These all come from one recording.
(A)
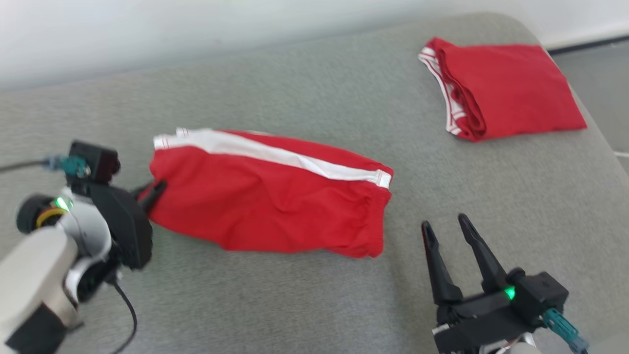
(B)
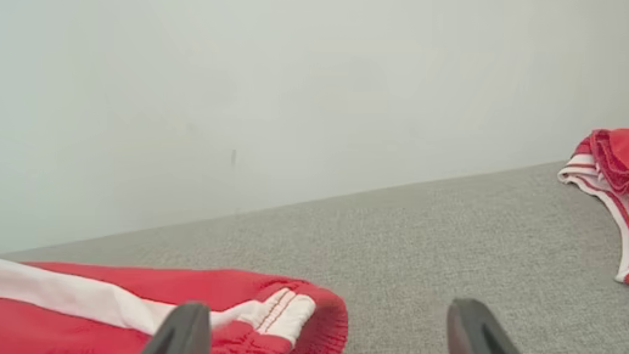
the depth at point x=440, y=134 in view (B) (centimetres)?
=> Approx. 60.1 cm
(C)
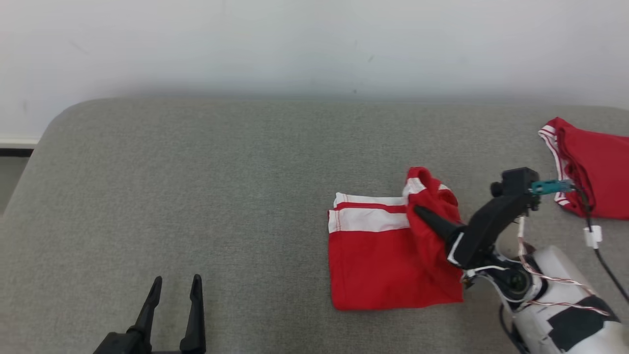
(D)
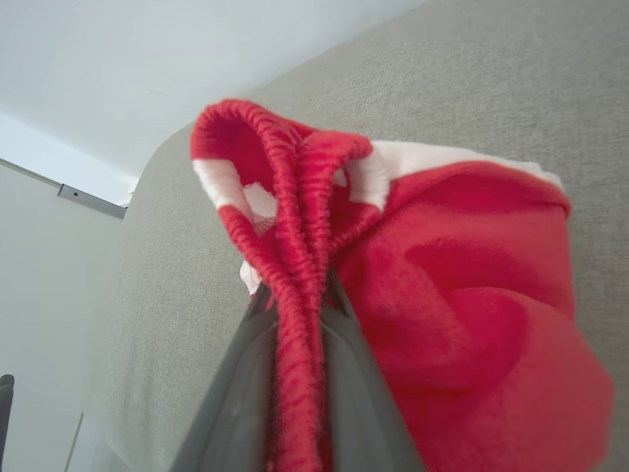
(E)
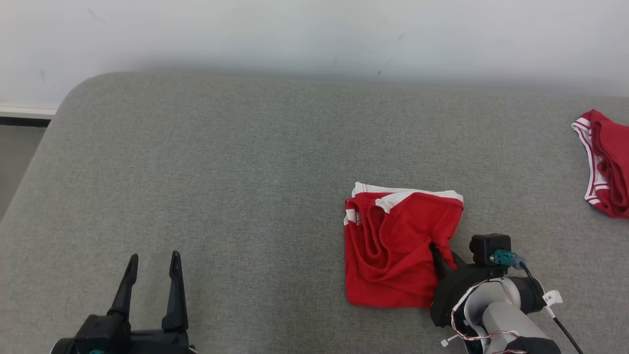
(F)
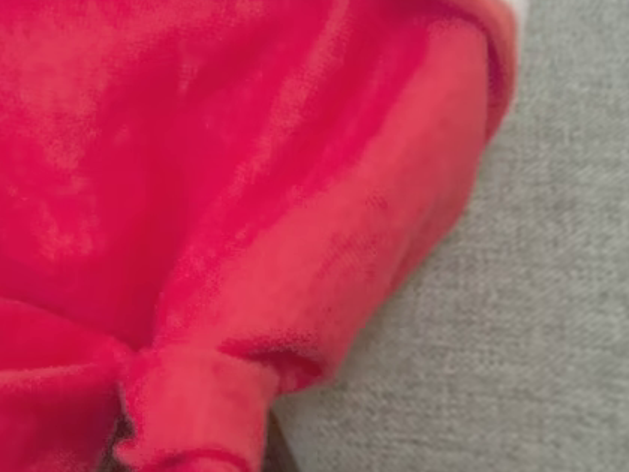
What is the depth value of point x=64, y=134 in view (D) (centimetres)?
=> Approx. 96.6 cm
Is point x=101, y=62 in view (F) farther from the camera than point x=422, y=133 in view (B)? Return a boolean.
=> False
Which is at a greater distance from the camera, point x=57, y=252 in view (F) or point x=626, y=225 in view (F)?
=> Point x=626, y=225 in view (F)
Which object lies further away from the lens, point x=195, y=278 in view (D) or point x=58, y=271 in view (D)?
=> Point x=58, y=271 in view (D)
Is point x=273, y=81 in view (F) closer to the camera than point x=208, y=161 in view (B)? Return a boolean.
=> True
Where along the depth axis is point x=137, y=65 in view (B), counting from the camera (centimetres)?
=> Approx. 59.7 cm
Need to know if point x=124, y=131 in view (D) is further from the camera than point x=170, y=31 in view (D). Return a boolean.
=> True
